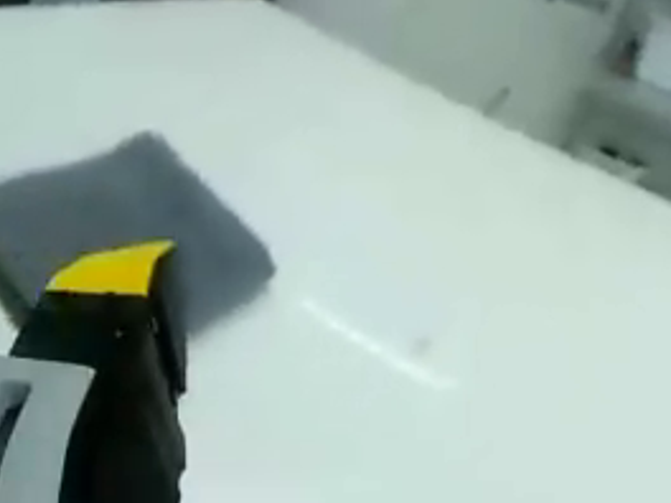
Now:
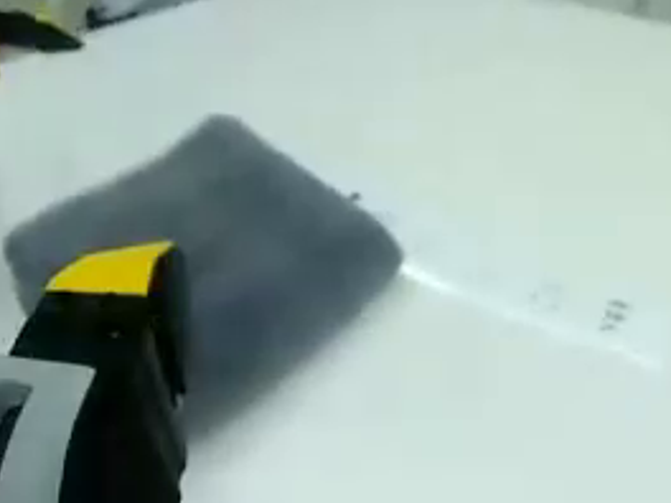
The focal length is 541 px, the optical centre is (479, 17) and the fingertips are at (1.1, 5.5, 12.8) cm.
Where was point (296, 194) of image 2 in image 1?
[207, 212]
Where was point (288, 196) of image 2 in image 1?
[201, 213]
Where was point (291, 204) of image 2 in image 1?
[202, 218]
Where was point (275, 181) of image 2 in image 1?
[192, 199]
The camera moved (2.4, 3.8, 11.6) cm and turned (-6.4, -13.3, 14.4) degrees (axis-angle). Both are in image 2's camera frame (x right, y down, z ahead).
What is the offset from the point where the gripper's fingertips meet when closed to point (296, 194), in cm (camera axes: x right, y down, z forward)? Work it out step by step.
Match in image 1: (207, 212)
Lens distortion: too large to triangulate
Estimated depth ≈ 29.3 cm
Right of the camera ≈ -10.8 cm
Down from the camera ≈ 10.4 cm
From the fingertips = (right, down, depth) - fingertips = (-10.8, 10.4, 29.3) - (1.1, 5.5, 12.8) = (-11.9, 4.9, 16.5) cm
Is that point where the fingertips would close? no
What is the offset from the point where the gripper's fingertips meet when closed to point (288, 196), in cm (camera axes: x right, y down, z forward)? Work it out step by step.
Match in image 1: (201, 213)
Lens distortion: too large to triangulate
Estimated depth ≈ 28.9 cm
Right of the camera ≈ -11.1 cm
Down from the camera ≈ 10.5 cm
From the fingertips = (right, down, depth) - fingertips = (-11.1, 10.5, 28.9) - (1.1, 5.5, 12.8) = (-12.2, 5.0, 16.1) cm
Is that point where the fingertips would close? no
